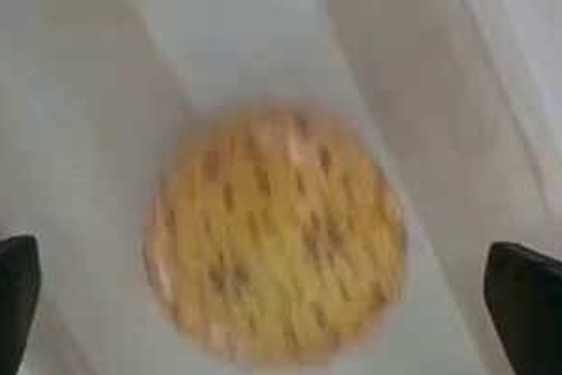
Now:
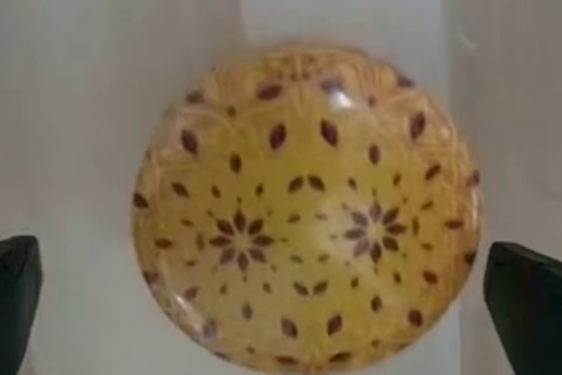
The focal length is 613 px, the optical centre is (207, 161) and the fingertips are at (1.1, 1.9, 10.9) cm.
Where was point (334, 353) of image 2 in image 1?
[331, 342]
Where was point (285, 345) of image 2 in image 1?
[292, 348]
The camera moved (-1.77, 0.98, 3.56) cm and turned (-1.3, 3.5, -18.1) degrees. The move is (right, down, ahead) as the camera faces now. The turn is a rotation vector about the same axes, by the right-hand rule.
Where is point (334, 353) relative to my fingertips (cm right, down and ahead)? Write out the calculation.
In image 1: (331, 342)
Lens distortion: small
With the camera's turn undone = (331, 342) rotated by (1.3, -3.5, 18.1) degrees = (233, 349)
Disparity in x = 233 - 334 = -101 px
Pixels from centre = 233 - 207 = 26 px
Depth = (focal length · move right - pixels from centre · move ahead) / disparity = (613 · (-1.77) - 26 · 3.56) / (-101) = (-1085.01 - 92.56) / (-101) = -1177.57 / (-101) = 11.7 cm
Right of the camera = (x - centre x) · depth / focal length = (334 - 207) · 11.7 / 613 = 2.4 cm
Down from the camera = (y - centre y) · depth / focal length = (353 - 161) · 11.7 / 613 = 3.7 cm
Offset = (right, down, depth) - fingertips = (2.4, 3.7, 11.7) - (1.1, 1.9, 10.9) = (1.3, 1.8, 0.8) cm
Between the fingers? no
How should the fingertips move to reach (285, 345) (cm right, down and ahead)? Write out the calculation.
In image 1: (292, 348)
Lens distortion: small
With the camera's turn undone = (292, 348) rotated by (1.3, -3.5, 18.1) degrees = (195, 344)
Disparity in x = 195 - 285 = -90 px
Pixels from centre = 195 - 207 = -12 px
Depth = (focal length · move right - pixels from centre · move ahead) / disparity = (613 · (-1.77) - (-12) · 3.56) / (-90) = (-1085.01 - (-42.72)) / (-90) = -1042.29 / (-90) = 11.6 cm
Right of the camera = (x - centre x) · depth / focal length = (285 - 207) · 11.6 / 613 = 1.5 cm
Down from the camera = (y - centre y) · depth / focal length = (345 - 161) · 11.6 / 613 = 3.5 cm
Offset = (right, down, depth) - fingertips = (1.5, 3.5, 11.6) - (1.1, 1.9, 10.9) = (0.4, 1.6, 0.7) cm
Between the fingers? no
